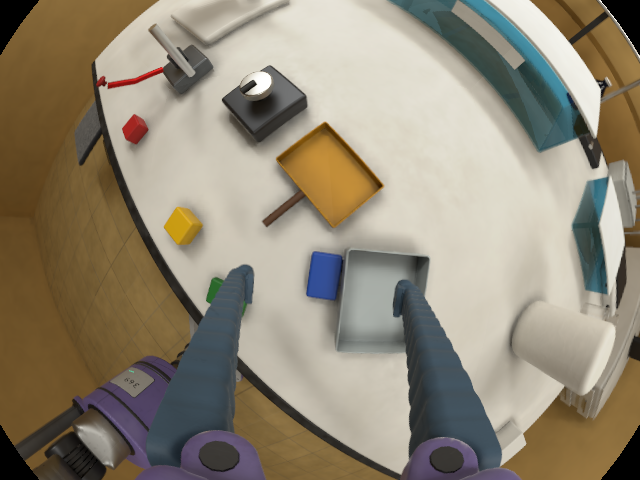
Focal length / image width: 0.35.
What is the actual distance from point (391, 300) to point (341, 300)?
0.120 meters

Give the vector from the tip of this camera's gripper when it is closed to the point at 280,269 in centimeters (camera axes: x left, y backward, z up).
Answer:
(8.5, -14.3, 0.9)

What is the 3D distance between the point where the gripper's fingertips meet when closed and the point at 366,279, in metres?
0.163

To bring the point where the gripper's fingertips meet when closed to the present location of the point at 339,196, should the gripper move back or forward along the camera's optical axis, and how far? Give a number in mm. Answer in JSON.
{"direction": "forward", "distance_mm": 136}

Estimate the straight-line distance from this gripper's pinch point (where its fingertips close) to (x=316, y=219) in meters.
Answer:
0.177

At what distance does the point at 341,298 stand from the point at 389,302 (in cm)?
11.5

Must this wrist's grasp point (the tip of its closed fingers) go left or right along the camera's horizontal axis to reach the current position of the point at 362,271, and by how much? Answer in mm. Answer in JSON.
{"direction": "right", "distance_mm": 78}

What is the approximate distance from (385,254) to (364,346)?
0.630 feet

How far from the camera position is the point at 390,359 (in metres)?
0.438

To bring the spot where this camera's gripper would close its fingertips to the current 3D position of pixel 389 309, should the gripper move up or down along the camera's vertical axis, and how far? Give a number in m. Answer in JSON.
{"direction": "down", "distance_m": 0.077}

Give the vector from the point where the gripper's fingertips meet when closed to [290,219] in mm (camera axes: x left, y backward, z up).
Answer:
(64, -141, 108)

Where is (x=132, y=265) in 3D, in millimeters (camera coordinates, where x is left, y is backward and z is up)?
(1498, -1327, -204)

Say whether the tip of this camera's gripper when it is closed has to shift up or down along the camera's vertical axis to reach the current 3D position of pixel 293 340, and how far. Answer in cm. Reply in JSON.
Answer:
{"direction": "down", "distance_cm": 14.7}

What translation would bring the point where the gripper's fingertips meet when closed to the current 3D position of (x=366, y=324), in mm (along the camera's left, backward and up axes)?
(-91, -139, -108)

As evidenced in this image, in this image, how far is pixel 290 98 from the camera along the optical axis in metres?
0.382

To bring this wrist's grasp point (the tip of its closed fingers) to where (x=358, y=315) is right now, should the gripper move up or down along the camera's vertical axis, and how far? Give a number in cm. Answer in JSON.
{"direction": "down", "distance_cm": 8.7}

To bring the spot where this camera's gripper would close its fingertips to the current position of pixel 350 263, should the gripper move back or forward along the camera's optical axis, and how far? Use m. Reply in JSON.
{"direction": "forward", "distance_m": 0.137}

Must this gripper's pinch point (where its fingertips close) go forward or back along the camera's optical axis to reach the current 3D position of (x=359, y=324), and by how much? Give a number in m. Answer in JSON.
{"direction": "forward", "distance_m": 0.139}

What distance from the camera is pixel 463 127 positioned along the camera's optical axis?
0.425 meters

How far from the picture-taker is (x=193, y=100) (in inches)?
17.17
